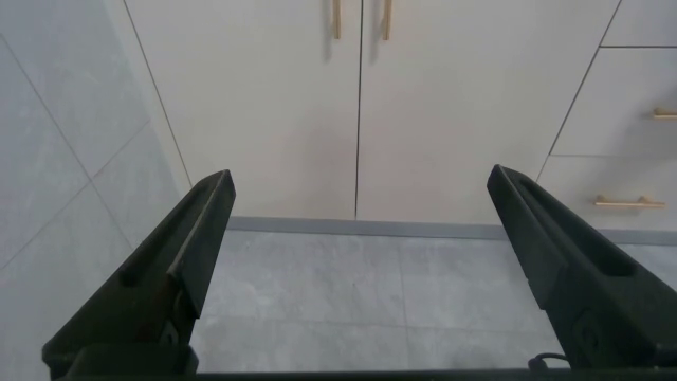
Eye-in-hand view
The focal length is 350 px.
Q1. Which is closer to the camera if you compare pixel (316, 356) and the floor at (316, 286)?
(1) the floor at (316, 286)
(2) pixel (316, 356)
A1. 2

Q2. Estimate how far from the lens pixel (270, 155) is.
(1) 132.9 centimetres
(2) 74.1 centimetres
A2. 2

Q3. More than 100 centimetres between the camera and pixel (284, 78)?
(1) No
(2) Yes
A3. 1

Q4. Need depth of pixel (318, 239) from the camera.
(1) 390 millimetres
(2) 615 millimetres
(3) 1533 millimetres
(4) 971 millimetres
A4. 4

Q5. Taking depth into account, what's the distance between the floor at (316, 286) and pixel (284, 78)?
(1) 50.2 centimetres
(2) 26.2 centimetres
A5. 1

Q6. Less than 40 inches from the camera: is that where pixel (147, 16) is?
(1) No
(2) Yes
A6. 2

